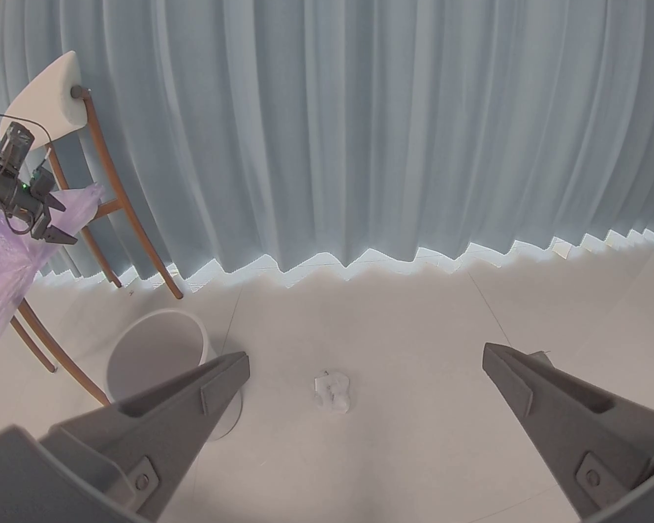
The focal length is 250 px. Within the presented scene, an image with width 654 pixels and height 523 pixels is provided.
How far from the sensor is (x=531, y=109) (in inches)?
19.77

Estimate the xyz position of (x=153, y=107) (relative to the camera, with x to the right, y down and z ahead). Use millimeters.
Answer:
(-511, -414, 583)

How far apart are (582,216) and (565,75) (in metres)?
0.563

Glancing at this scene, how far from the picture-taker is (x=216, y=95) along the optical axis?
0.573m

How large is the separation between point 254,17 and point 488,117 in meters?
0.631

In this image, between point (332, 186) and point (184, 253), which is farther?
point (184, 253)

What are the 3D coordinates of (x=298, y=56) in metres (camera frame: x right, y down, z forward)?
(-0.089, -0.504, 0.522)

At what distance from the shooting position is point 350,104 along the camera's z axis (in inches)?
21.17

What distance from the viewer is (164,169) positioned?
2.262 feet

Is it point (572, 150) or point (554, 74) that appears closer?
point (554, 74)

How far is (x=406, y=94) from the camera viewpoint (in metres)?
0.533

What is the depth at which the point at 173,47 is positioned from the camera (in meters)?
0.443

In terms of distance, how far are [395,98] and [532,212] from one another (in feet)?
2.095

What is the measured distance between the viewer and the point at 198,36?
0.454 metres

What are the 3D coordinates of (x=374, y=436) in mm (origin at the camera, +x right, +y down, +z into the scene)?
(89, 375, 486)

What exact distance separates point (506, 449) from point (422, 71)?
876 millimetres

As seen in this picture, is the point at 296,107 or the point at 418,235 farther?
the point at 418,235

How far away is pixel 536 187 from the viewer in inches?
25.77

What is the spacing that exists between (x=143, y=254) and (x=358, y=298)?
78.9cm

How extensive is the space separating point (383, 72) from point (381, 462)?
893 mm

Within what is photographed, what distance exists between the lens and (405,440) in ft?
1.531
